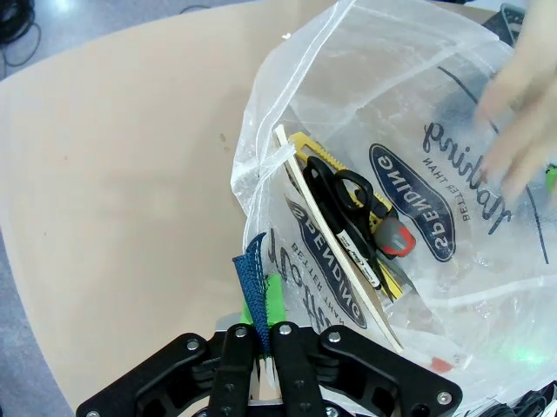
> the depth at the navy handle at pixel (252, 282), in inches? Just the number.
4.8
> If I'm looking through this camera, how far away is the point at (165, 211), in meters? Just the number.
0.337
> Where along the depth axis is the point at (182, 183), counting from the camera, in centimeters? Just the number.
33.9
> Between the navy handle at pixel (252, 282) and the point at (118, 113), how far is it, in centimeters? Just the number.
30.1
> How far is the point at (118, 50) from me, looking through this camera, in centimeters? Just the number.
31.6
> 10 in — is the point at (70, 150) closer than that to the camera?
No
